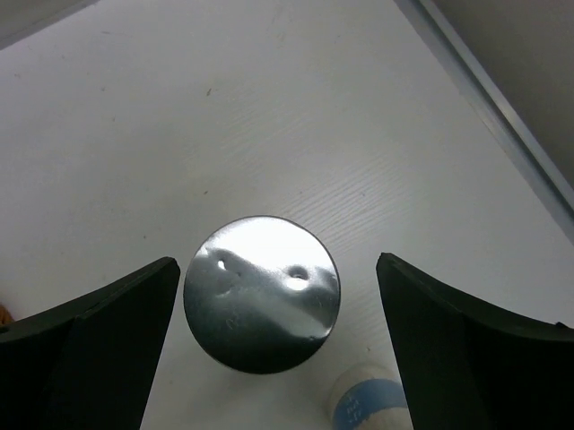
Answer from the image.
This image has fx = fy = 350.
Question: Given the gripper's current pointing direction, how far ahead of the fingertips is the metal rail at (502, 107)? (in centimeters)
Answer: 18.2 centimeters

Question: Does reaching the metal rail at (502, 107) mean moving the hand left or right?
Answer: right

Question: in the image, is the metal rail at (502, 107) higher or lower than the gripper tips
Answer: higher

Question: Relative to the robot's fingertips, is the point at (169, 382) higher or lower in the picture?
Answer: lower

